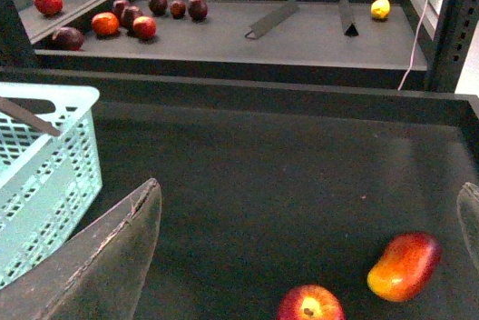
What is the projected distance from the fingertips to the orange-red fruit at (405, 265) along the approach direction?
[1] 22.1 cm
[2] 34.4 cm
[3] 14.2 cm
1
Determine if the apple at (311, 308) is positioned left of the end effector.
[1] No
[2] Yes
1
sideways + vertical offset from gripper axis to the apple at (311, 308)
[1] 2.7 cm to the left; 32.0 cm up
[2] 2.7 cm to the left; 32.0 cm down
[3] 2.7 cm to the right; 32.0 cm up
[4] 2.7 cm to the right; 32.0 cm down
4
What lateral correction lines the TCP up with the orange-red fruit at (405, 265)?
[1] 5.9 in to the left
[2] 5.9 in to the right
2
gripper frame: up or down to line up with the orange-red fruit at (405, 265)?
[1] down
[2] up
1
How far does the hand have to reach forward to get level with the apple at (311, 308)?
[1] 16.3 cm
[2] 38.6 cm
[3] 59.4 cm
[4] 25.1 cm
1
